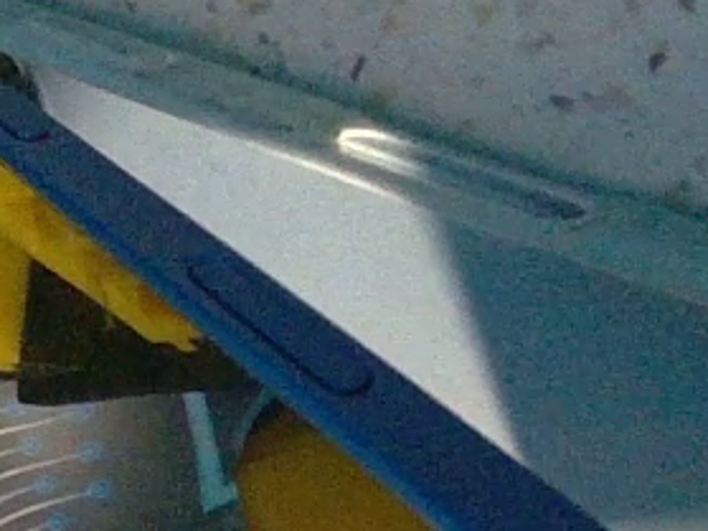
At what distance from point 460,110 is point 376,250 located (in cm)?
1.5

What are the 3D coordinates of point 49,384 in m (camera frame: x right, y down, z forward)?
(-0.037, 0.015, 0.118)

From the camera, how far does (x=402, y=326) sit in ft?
0.310

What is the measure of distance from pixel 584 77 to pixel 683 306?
20 millimetres

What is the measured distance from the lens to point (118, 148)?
0.344 feet

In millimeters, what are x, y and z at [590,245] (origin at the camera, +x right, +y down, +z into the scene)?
(19, -2, 82)

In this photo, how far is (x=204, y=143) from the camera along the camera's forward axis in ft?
0.323

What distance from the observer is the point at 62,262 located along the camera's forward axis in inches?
4.40

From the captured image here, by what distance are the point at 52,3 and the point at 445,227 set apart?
0.188 feet

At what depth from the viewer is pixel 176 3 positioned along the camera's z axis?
0.105 metres

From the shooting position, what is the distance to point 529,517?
2.50 inches

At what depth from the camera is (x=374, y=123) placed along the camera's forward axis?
97 millimetres

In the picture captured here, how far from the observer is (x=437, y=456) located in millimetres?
66

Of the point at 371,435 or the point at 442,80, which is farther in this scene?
the point at 442,80

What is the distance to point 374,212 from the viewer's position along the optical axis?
91mm

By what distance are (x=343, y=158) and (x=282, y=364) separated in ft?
0.088

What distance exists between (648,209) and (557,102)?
12mm

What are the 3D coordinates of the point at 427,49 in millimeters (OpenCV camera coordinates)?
(6, -19, 91)

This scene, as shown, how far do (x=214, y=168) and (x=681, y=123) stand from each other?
0.142 feet

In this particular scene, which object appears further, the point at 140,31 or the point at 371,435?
the point at 140,31
